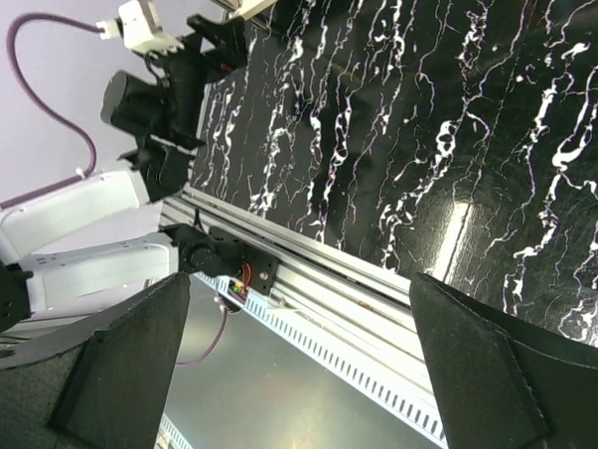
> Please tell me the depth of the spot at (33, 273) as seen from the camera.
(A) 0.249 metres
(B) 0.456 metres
B
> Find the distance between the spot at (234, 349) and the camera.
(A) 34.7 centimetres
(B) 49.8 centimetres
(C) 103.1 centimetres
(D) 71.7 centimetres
D
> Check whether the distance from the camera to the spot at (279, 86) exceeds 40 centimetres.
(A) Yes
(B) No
A
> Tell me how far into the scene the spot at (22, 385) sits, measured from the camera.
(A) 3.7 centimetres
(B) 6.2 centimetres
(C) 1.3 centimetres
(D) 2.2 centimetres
B
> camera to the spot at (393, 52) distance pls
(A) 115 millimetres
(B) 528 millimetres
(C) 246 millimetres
B
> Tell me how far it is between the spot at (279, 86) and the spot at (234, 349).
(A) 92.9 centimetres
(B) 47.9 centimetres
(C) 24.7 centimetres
B
